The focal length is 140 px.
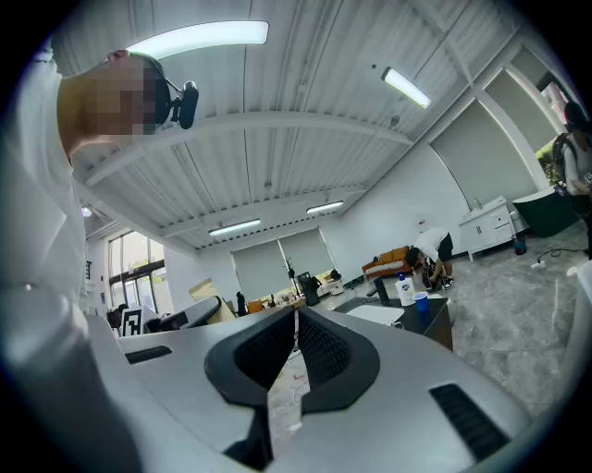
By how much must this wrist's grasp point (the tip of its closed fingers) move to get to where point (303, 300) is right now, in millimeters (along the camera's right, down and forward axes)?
(170, 1674, 3557)

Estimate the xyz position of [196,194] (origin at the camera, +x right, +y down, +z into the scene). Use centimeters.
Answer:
(-172.7, -74.8, 202.1)

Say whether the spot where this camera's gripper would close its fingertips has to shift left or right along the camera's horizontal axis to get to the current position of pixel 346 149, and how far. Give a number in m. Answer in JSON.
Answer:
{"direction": "right", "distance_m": 0.916}

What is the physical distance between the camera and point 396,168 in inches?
116.91

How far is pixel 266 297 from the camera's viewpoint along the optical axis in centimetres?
429.5

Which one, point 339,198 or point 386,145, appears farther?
point 339,198

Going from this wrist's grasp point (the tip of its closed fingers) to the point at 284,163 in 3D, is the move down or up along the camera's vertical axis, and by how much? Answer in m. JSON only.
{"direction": "up", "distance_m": 1.324}

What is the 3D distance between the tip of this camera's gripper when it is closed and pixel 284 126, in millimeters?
1836

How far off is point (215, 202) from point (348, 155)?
9.158 feet

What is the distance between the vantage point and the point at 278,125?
4.304 feet

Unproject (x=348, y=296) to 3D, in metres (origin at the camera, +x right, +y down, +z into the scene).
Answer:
(1.419, 1.636, 3.657)

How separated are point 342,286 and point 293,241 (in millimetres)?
2310

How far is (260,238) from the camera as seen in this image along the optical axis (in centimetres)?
471.1

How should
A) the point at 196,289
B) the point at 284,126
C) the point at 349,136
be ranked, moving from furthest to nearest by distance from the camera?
the point at 349,136 → the point at 284,126 → the point at 196,289

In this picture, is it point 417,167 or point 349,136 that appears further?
point 417,167

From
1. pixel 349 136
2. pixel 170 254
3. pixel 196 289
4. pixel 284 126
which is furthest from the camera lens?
pixel 170 254

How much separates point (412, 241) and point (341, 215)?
2.759 metres

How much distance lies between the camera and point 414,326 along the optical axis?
42.2 cm

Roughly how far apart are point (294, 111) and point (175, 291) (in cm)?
540.6

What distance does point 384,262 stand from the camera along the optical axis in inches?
152.05

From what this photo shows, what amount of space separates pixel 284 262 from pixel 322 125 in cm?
409.1

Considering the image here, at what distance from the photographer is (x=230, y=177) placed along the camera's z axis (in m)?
2.031

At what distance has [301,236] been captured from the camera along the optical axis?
5.168 m

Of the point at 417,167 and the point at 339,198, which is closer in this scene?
the point at 417,167

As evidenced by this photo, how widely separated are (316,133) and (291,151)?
47.6 cm

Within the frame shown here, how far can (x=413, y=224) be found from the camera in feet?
9.581

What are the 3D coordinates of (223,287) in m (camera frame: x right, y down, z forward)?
(-2.347, 1.563, 3.967)
